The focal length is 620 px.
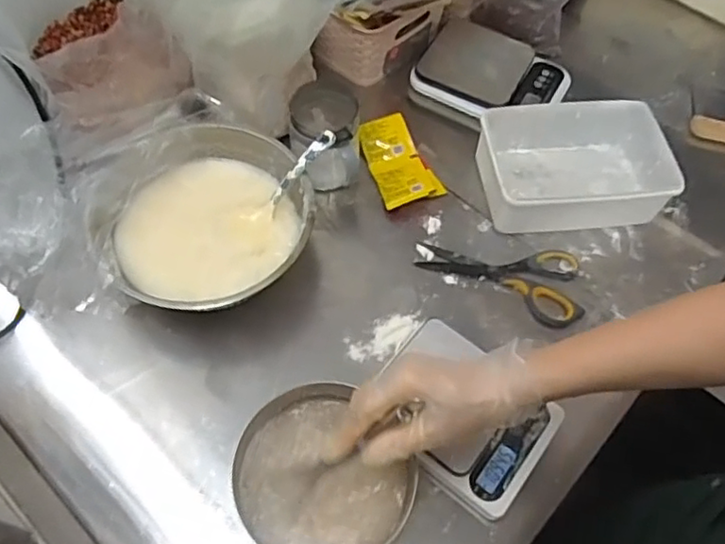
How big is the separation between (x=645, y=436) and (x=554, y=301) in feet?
0.925

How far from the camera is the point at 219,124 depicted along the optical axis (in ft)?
2.361

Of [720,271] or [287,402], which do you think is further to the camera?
[720,271]

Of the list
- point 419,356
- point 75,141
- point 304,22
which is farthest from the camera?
point 304,22

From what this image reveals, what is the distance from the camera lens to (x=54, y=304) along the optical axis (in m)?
0.638

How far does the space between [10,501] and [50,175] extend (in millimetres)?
319

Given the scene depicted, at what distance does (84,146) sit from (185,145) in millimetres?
114

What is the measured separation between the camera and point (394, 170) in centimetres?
79.4

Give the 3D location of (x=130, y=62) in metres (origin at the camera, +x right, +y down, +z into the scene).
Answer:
(-0.216, -0.195, 0.582)

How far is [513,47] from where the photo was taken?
0.913 metres

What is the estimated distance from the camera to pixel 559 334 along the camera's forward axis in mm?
696

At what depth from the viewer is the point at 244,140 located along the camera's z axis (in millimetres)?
731

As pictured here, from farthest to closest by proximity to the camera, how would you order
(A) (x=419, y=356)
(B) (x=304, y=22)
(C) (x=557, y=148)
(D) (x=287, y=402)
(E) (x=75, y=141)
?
1. (C) (x=557, y=148)
2. (B) (x=304, y=22)
3. (E) (x=75, y=141)
4. (D) (x=287, y=402)
5. (A) (x=419, y=356)

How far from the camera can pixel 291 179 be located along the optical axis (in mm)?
700

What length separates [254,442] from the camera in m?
0.588

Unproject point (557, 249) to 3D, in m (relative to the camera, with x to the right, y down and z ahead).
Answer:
(0.236, -0.027, 0.755)

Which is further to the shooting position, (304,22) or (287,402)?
(304,22)

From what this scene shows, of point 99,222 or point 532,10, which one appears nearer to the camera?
point 99,222

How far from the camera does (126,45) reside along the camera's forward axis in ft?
1.838

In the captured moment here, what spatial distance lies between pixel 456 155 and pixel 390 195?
0.399 feet

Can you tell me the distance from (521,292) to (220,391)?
1.160 feet

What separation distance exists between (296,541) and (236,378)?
0.183 metres

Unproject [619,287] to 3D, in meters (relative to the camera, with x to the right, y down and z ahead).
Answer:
(0.304, 0.018, 0.737)
